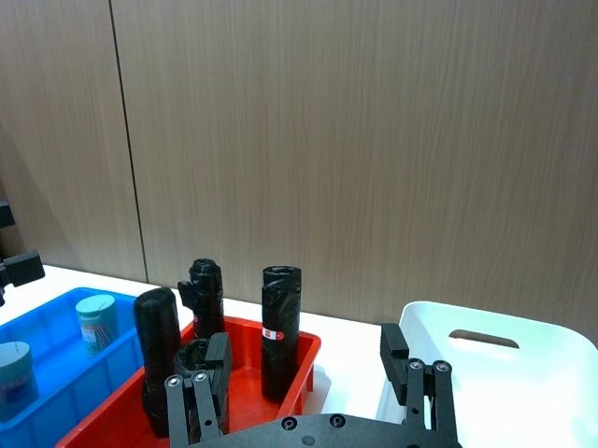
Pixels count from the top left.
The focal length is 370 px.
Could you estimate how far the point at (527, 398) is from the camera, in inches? about 17.1 inches
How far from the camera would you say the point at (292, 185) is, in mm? about 589 millimeters
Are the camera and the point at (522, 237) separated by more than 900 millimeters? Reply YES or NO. NO
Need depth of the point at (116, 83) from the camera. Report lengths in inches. about 24.8 inches
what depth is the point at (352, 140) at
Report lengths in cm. about 54.0 centimeters
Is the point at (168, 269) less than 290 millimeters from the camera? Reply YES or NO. NO
